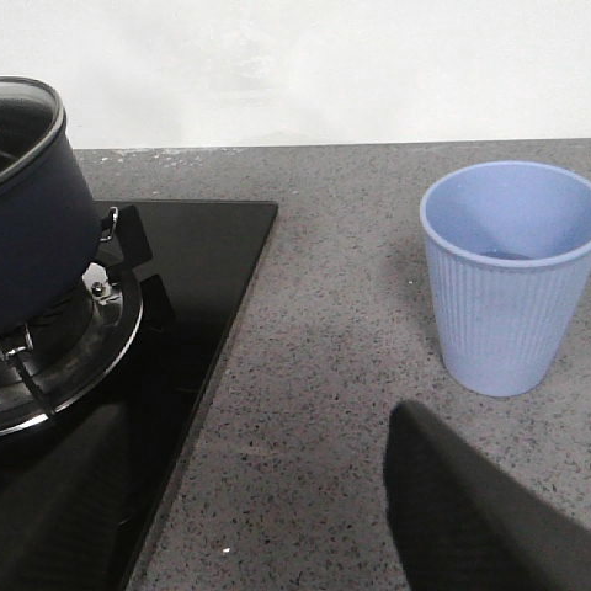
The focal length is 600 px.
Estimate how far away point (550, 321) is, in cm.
28.4
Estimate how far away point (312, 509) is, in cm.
30.3
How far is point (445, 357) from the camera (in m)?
0.344
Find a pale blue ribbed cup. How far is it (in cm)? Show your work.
Pixel: (515, 230)
Opposite edges: (448, 370), (538, 163)
Size in pixels = √((538 − 448)² + (370 − 163)²) = 226 px
True size ≈ 11.9 cm
Distance = focal length × true size / size in pixels = 600 × 11.9 / 226 = 31.6 cm
